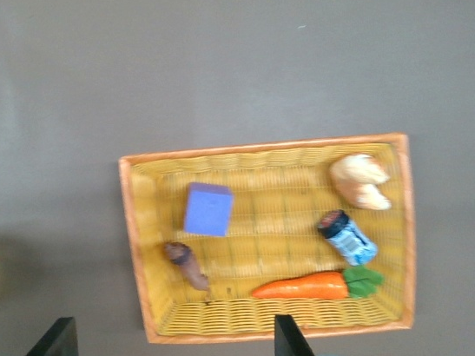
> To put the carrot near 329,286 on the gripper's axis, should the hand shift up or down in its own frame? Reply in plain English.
In the gripper's frame, pointing straight at the carrot near 329,286 requires the gripper to move down.
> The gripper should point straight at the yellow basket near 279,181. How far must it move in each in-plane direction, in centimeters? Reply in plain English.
Go 13.9 cm to the right and 4.4 cm up.
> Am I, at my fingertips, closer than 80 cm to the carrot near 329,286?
Yep
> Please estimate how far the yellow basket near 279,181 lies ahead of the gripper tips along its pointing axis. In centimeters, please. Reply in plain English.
36.4 cm.
